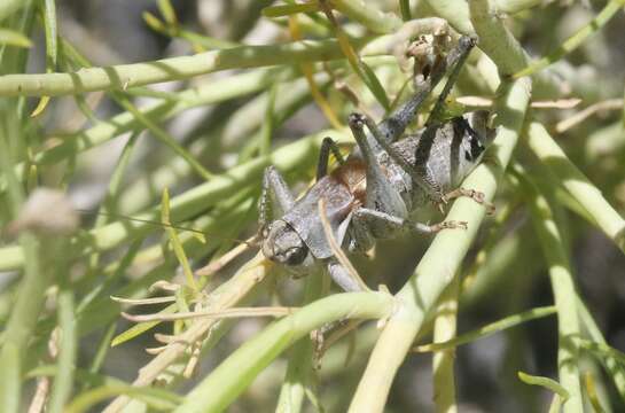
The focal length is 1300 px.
If I drew a straight line from the insect seen at (376, 181) to the thin green branch seen at (489, 329), how long would it be? 1.0in
From where this photo was taken, how far away is the insect? 6.6in
Guess how far the spot at (52, 230) is from the lens. 4.5in
Estimate how far from the lens the thin green branch seen at (489, 329) is. 6.0in
How far from the camera would you say the thick green stalk seen at (576, 184) is? 6.1in
